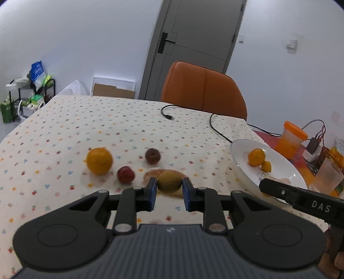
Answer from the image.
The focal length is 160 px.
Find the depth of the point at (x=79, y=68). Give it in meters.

Measured from the camera, the point at (x=79, y=68) is 1.346 m away.

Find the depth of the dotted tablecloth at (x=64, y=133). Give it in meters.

Measured from the camera, the dotted tablecloth at (x=64, y=133) is 0.260 m away.

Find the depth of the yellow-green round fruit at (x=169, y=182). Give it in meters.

Measured from the camera, the yellow-green round fruit at (x=169, y=182) is 0.136 m away.

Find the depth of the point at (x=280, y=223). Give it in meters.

Measured from the camera, the point at (x=280, y=223) is 0.053 m away.

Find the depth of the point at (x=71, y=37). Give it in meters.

Measured from the camera, the point at (x=71, y=37) is 1.130 m away.

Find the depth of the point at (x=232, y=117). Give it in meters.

Measured from the camera, the point at (x=232, y=117) is 0.587 m away.

